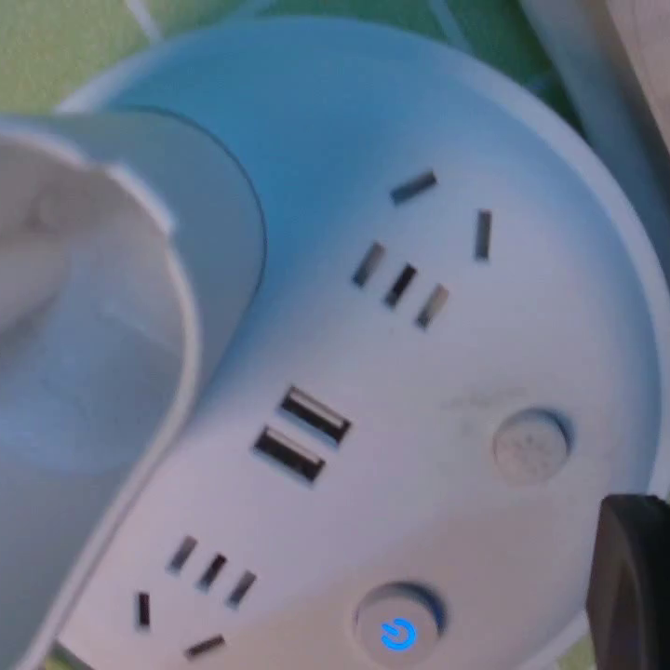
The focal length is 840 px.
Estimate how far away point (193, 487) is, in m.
0.149
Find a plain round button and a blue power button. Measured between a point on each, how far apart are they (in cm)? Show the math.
Plain round button: at (531, 446), depth ≈ 14.3 cm
Blue power button: at (397, 632), depth ≈ 15.5 cm
Gap across the image ≈ 4.2 cm
Depth gap = 15.5 - 14.3 = 1.2 cm
Total distance = sqrt(gap across the image^2 + depth gap^2) = sqrt(4.2^2 + 1.2^2) = 4.4 cm
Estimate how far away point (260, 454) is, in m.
0.146
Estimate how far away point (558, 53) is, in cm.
14.6
